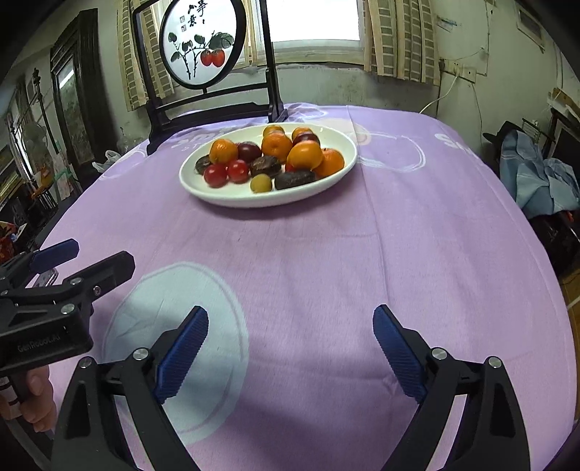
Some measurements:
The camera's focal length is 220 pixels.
Range to the spot at pixel x=373, y=269?
roughly 7.4 inches
How much distance separates the camera from the spot at pixel x=325, y=181?
roughly 8.8 inches
the depth at the spot at pixel x=352, y=354?
roughly 5.5 inches
Give me the range from the camera to the spot at pixel x=315, y=254.
roughly 8.1 inches
delta depth the spot at pixel x=204, y=129 vs the spot at pixel x=253, y=147?
roughly 8.0 inches
